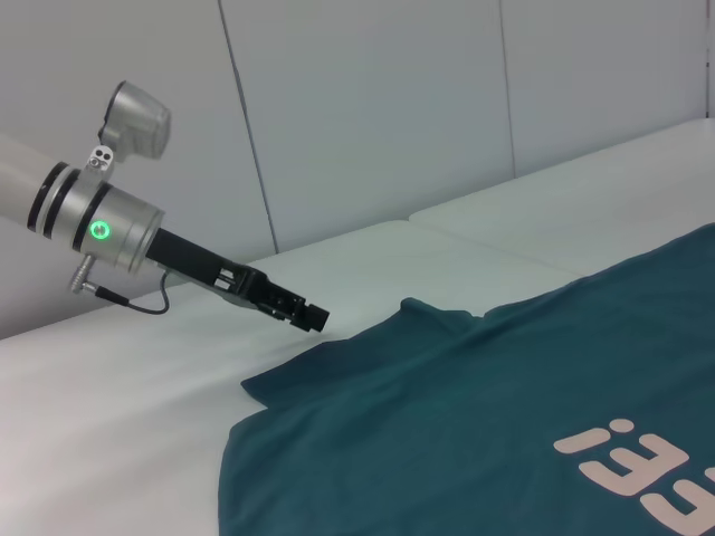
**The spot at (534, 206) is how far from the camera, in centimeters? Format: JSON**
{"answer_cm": 87.4}

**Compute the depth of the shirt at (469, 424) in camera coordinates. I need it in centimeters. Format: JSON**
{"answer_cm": 43.4}

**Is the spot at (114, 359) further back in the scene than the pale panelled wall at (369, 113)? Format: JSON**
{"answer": false}

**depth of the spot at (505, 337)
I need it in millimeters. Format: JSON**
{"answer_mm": 538}

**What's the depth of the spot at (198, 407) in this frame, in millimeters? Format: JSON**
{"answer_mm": 530}

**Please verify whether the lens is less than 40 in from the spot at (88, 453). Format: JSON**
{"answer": true}

